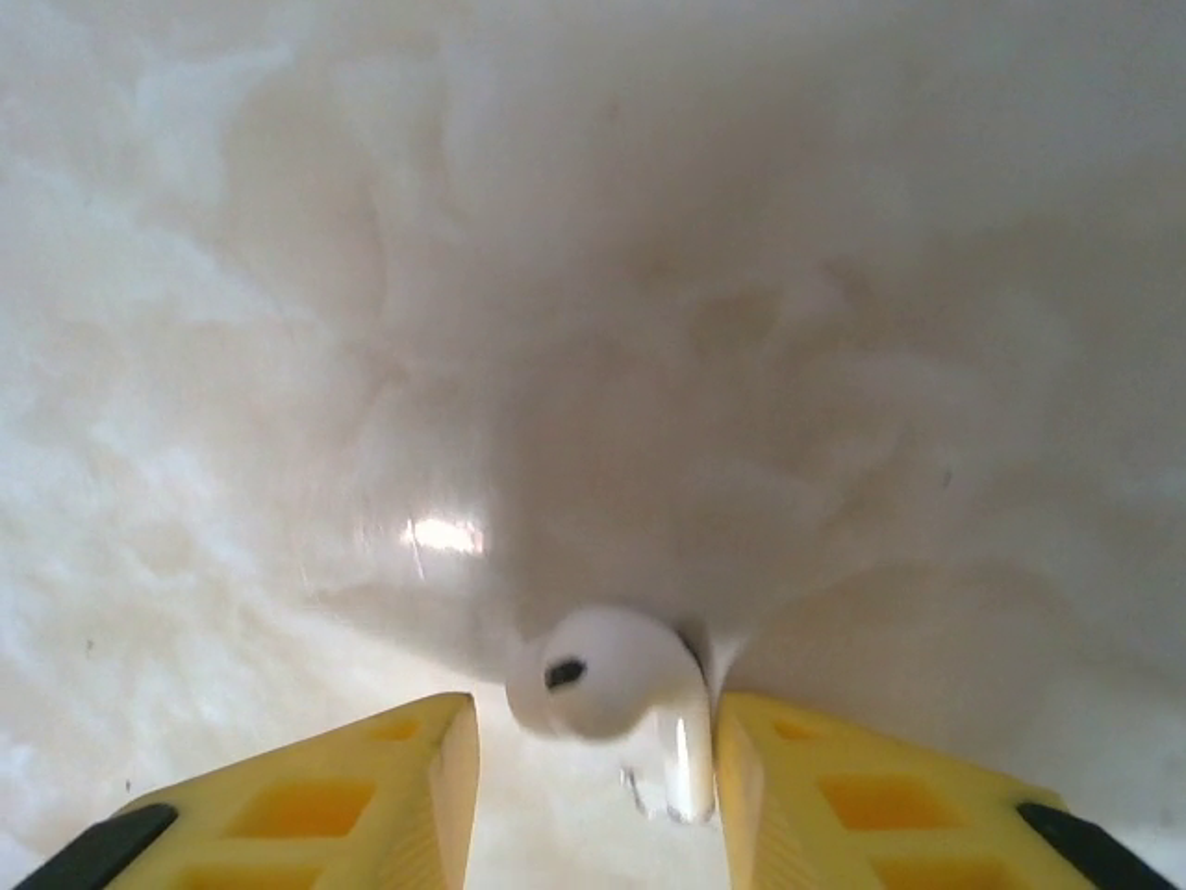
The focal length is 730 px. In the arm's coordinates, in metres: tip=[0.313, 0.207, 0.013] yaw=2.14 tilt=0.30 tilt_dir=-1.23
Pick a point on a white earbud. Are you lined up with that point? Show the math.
White earbud: at (612, 666)
Where the gripper would land: (607, 707)
Offset right in the picture ≈ 0.003 m
Offset up in the picture ≈ 0.014 m
Picture right, in the arm's axes = (cos(yaw), sin(yaw)) = (cos(2.14), sin(2.14)) = (-0.539, 0.842)
Picture up, in the arm's axes = (-sin(yaw), cos(yaw)) = (-0.842, -0.539)
Move = offset right * picture right + offset up * picture up = 0.003 * (-0.539, 0.842) + 0.014 * (-0.842, -0.539) = (-0.013, -0.005) m
New position = tip + move = (0.313, 0.207) + (-0.013, -0.005) = (0.300, 0.202) m
Distance to move = sqrt((-0.013)^2 + (-0.005)^2) = 0.014 m
Lined up (within 0.02 m)? 0.014 < 0.02, so yes
